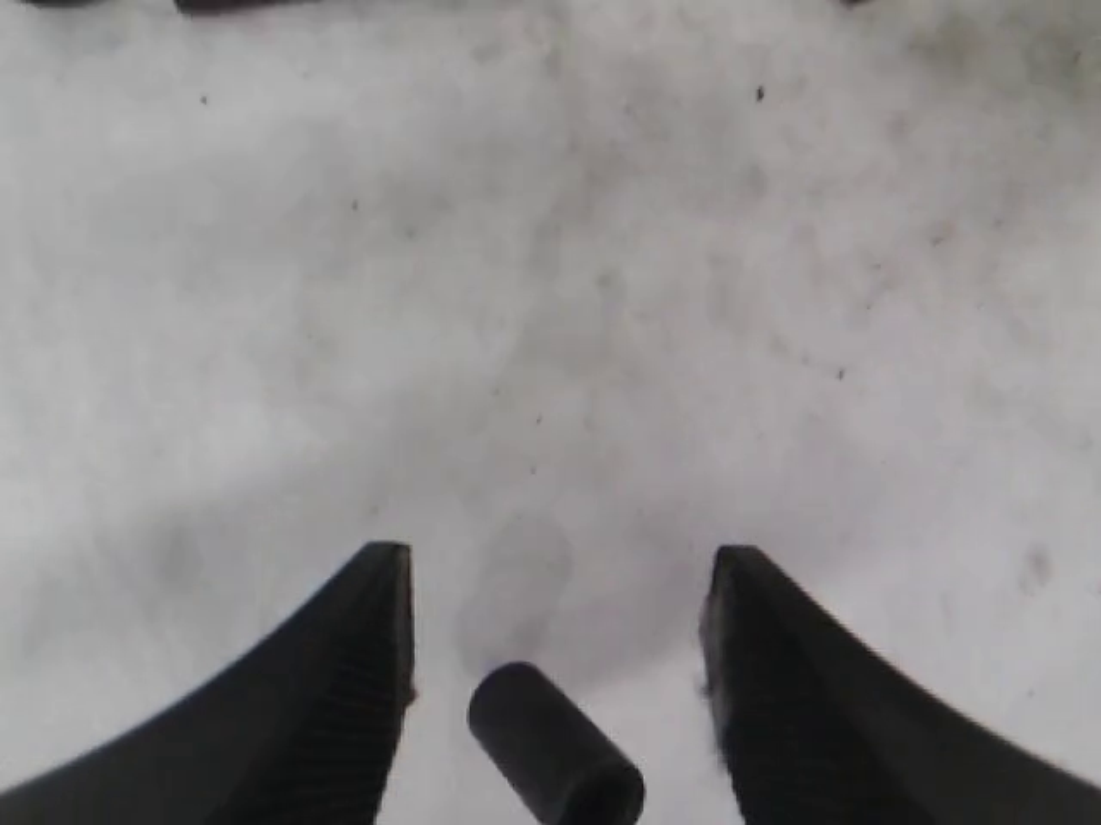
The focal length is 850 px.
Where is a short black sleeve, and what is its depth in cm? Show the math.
Position in the image: (554, 767)
Edges: (518, 793), (591, 720)
Span in the image = √((591 - 518)² + (793 - 720)²) = 103 px
Real span ≈ 1.8 cm
Distance from the camera = focal length · real span / span in the image = 850 · 1.8 / 103 = 14.9 cm
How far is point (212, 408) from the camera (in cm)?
16.1
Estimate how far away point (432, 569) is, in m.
0.17
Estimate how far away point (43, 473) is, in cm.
15.4
